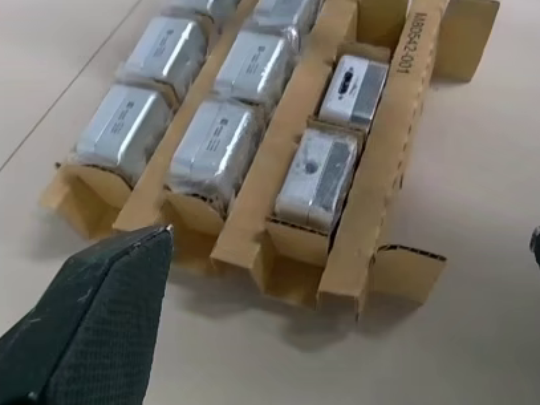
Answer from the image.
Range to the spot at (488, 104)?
Close to 27.3 cm.
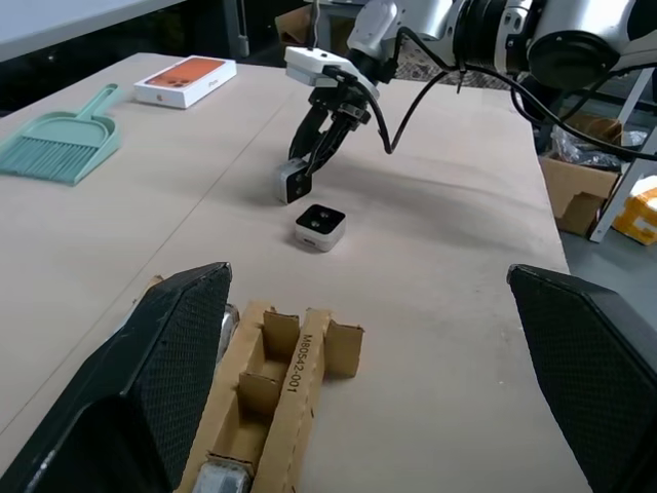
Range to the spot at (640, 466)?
Close to 6.2 cm.
